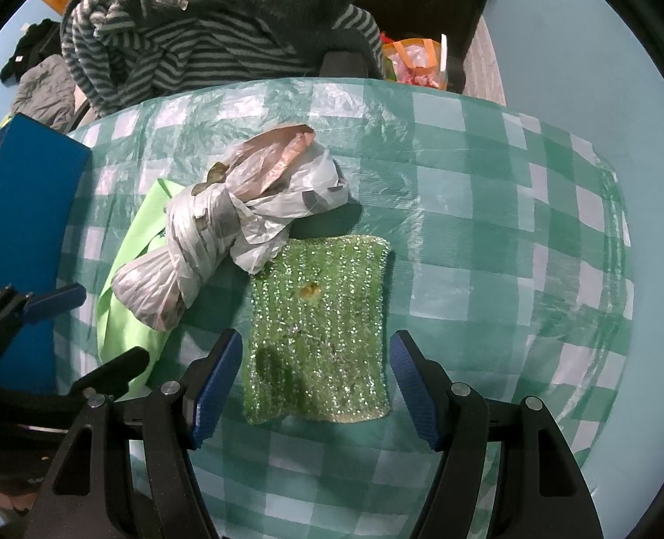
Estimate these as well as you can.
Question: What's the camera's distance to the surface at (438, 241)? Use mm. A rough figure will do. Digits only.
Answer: 146

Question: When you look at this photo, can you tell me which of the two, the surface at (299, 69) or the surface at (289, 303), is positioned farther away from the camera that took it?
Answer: surface at (299, 69)

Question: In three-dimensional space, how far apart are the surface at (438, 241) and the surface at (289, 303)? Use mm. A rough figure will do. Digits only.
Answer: 90

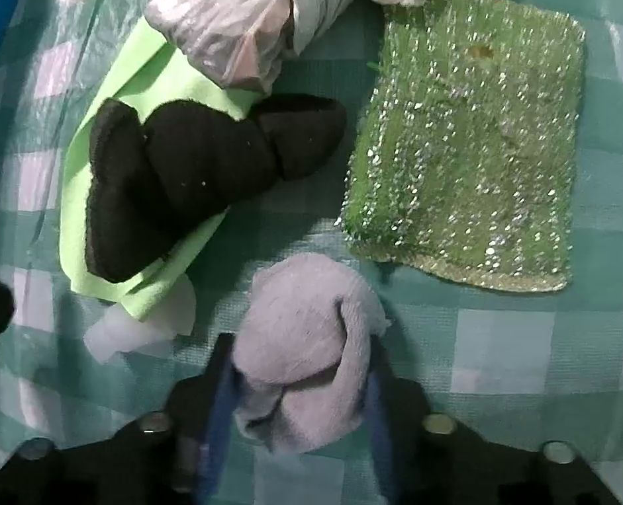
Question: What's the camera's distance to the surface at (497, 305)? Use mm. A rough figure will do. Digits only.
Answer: 127

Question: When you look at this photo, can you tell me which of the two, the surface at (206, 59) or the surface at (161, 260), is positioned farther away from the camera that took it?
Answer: surface at (161, 260)

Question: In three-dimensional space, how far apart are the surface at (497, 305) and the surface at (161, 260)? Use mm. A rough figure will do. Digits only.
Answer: 113

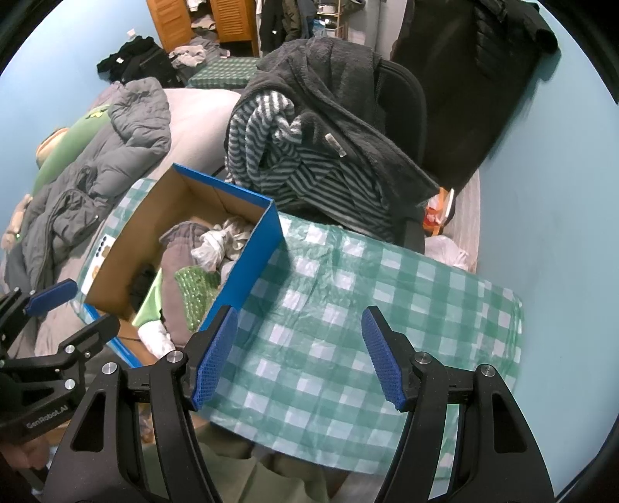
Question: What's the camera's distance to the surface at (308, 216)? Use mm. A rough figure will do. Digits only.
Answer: 675

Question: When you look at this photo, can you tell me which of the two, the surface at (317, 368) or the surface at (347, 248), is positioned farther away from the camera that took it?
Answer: surface at (347, 248)

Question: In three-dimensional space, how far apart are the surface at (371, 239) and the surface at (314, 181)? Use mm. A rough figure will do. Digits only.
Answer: 244

